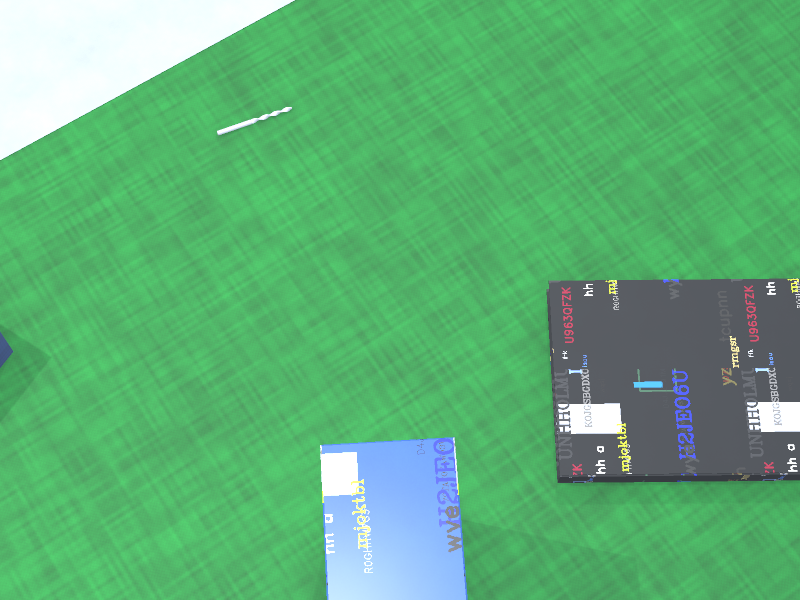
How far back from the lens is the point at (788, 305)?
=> 93.0 cm
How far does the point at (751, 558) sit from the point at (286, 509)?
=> 28.3 cm
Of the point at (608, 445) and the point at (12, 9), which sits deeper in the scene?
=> the point at (12, 9)
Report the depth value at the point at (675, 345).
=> 91.9 cm
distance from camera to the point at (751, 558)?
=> 88.1 cm
